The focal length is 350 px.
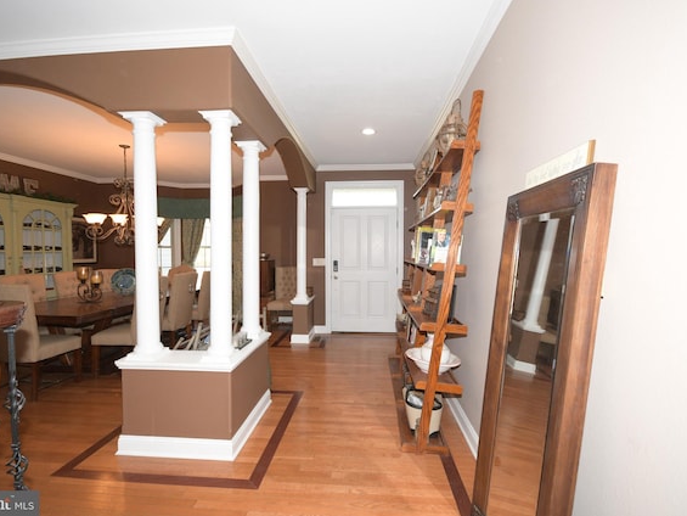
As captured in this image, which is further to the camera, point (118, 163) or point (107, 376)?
point (118, 163)

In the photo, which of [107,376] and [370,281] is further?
[370,281]

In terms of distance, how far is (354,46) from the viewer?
2289 mm

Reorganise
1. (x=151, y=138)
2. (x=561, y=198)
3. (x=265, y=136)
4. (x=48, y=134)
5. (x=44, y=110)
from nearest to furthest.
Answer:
(x=561, y=198), (x=151, y=138), (x=265, y=136), (x=44, y=110), (x=48, y=134)

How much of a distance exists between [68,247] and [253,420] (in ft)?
16.1

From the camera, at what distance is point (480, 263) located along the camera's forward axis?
234 centimetres

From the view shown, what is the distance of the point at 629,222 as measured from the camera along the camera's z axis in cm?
104

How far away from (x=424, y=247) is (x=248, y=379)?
6.07 feet

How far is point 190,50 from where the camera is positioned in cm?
214

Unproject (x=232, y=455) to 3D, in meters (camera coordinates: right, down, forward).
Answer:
(-0.72, 1.29, 2.28)

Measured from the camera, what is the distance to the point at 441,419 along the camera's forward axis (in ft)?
9.64

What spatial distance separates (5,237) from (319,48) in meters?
4.94

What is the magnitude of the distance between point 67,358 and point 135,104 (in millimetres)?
3203

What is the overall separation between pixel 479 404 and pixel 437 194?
1653 millimetres

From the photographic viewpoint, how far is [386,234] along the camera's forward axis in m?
5.53

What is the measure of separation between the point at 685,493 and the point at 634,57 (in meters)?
1.15

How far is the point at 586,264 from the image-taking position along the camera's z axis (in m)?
1.04

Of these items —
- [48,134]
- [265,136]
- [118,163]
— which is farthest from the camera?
[118,163]

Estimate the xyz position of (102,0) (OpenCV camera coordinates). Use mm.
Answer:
(-1266, -1353, 1851)

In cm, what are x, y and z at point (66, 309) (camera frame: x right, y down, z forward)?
(-276, 51, 350)

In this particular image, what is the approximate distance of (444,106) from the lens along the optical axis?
3.18 meters

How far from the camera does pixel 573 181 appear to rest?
1114 mm

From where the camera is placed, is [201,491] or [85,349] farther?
[85,349]
